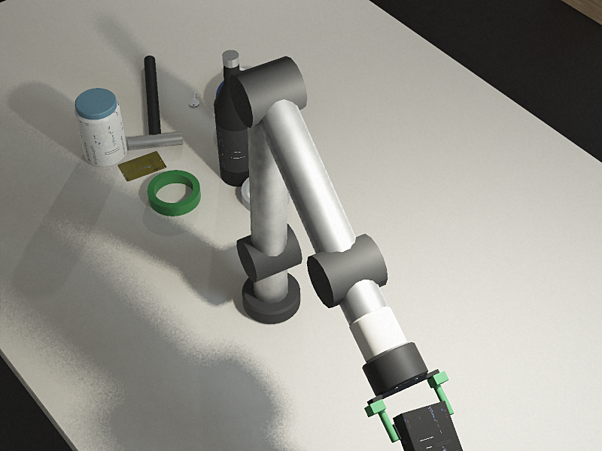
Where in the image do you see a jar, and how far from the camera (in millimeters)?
(100, 127), 2073 millimeters

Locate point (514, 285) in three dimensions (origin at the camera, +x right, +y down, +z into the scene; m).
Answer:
(0.387, 0.109, 1.945)

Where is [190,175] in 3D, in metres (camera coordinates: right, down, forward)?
(-0.217, -0.098, 2.106)

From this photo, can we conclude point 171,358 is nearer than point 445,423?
No

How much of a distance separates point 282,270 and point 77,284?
403 millimetres

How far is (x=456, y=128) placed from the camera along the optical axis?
222.4 cm

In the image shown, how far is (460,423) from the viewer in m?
1.754

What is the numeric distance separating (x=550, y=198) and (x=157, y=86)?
2.845 ft

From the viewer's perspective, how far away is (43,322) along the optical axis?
1900 mm

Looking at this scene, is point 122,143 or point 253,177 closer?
point 253,177

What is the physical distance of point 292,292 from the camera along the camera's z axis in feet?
6.214

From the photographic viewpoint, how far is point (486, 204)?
2080 millimetres

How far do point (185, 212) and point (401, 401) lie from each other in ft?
1.897

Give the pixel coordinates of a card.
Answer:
[141,166]

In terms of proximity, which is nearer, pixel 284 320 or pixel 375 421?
pixel 375 421

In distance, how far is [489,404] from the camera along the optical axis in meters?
1.778

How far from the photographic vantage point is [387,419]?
1.429m

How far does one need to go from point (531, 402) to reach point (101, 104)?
0.977 meters

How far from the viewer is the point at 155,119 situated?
221.5 centimetres
